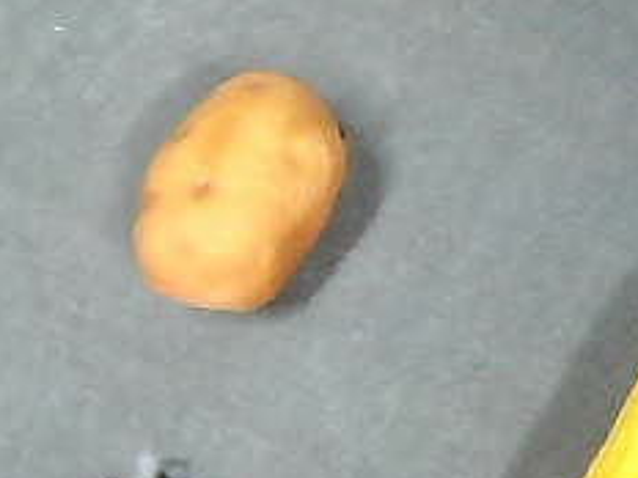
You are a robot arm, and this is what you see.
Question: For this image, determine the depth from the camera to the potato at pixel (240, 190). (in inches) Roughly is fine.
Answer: 16 inches from the camera.

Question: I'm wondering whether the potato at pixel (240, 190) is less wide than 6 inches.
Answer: yes

